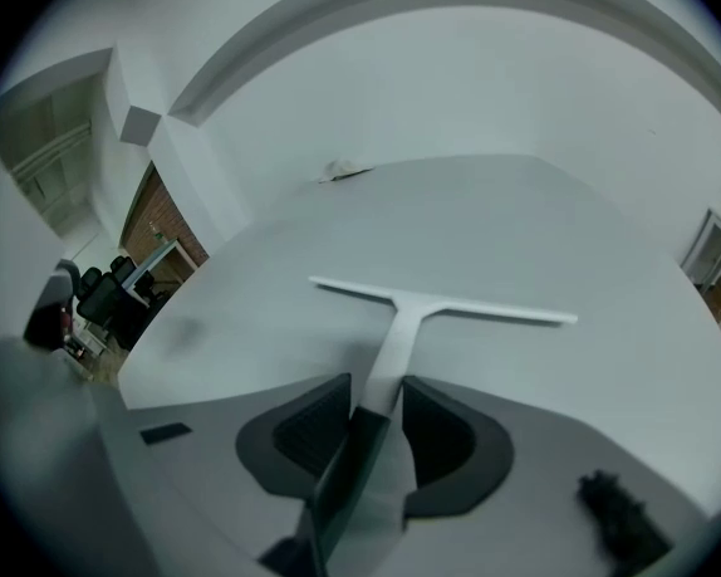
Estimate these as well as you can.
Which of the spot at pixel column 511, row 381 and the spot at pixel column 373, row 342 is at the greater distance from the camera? the spot at pixel column 373, row 342
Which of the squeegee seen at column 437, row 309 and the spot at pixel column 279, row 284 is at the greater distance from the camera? the spot at pixel column 279, row 284
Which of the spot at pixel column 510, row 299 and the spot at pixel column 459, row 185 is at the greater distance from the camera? the spot at pixel column 459, row 185
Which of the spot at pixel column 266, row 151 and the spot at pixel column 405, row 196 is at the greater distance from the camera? the spot at pixel column 266, row 151
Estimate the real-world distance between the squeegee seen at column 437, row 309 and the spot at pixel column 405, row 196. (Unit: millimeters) approx. 305 millimetres
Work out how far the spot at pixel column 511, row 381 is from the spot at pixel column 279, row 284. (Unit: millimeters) approx. 277 millimetres
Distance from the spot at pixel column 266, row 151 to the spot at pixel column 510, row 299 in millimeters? approx. 1110 millimetres
